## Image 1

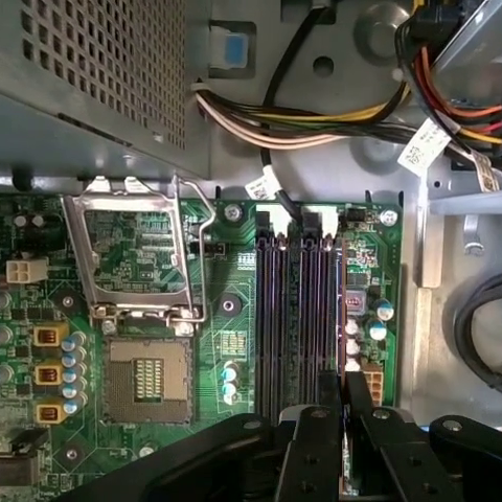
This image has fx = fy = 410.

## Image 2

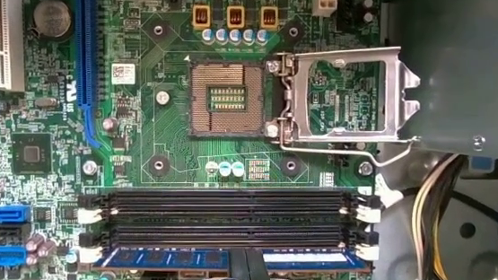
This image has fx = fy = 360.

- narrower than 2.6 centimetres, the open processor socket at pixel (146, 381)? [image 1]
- No.
